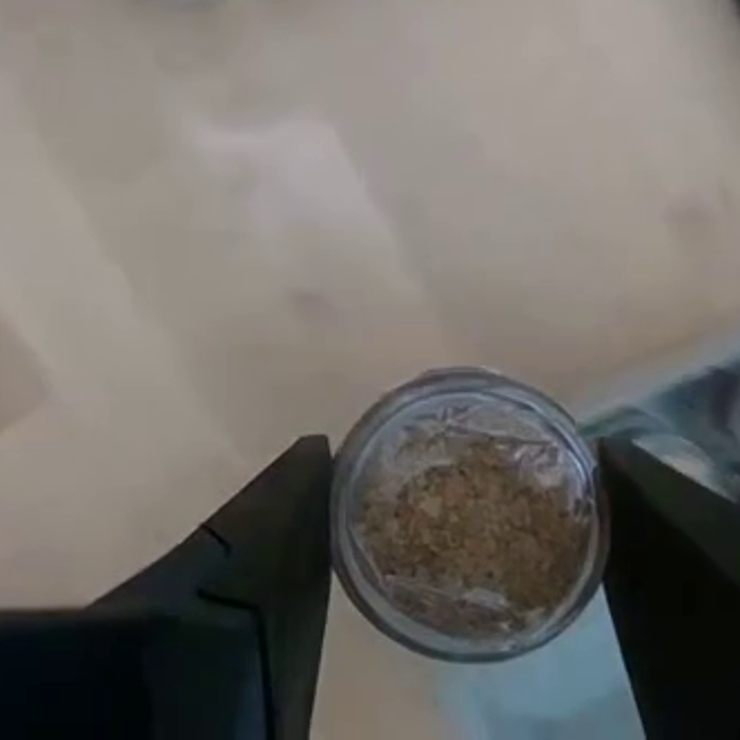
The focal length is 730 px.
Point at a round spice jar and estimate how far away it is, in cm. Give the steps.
Pixel: (464, 509)
Edge pixels: (469, 368), (469, 660)
Size in pixels = 660 - 368 = 292 px
True size ≈ 3.7 cm
Depth = focal length * true size / size in pixels = 730 * 3.7 / 292 = 9.2 cm
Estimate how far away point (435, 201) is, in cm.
27.5
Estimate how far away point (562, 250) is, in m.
0.280
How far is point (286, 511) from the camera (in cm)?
7.9
